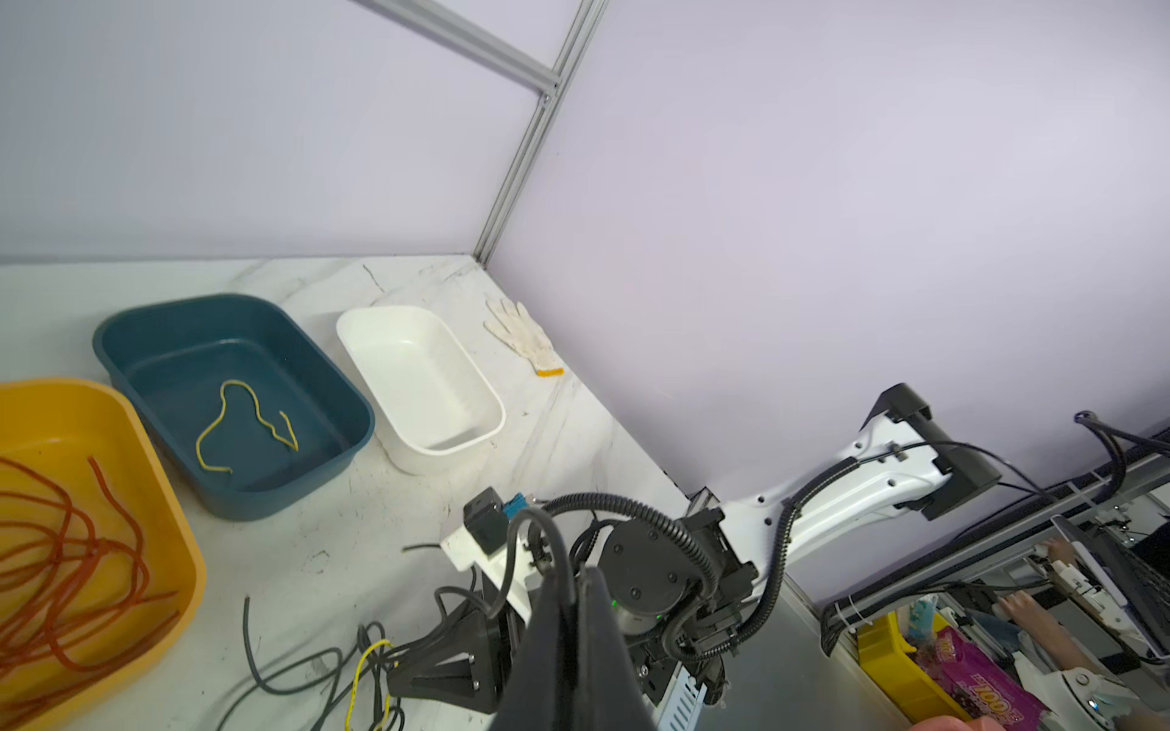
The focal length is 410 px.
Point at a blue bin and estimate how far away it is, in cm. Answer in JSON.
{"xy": [168, 348], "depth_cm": 45.3}
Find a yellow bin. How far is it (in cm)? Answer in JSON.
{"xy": [916, 694], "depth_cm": 68.3}
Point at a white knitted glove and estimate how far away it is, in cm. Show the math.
Location: (514, 326)
Edges: (488, 301), (564, 370)
Apparent size = sqrt((564 - 488)^2 + (370 - 301)^2) = 103 px
True size ≈ 21.5 cm
Depth = focal length * true size / apparent size = 410 * 21.5 / 103 = 85.6 cm
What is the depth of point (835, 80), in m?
0.599
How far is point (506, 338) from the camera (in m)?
0.821
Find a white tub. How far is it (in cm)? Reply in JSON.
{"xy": [440, 404], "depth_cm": 62.3}
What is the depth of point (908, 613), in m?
0.754
